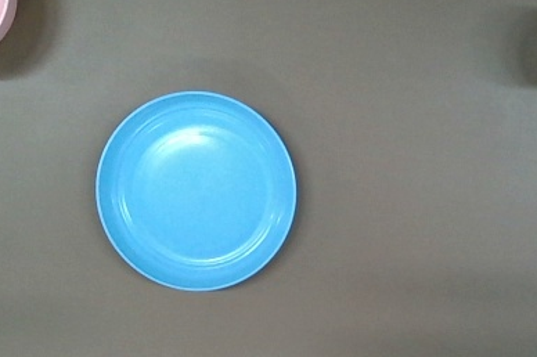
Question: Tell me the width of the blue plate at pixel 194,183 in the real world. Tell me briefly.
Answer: I'd estimate 197 mm.

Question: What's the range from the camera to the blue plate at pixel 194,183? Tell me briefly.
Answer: 544 mm.

